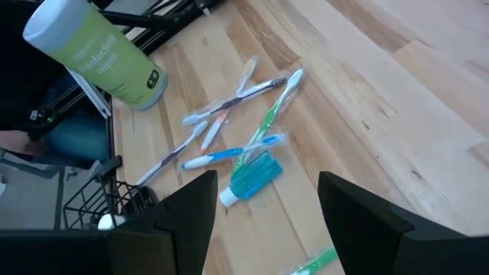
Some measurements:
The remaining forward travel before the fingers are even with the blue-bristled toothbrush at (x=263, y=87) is 30 centimetres.
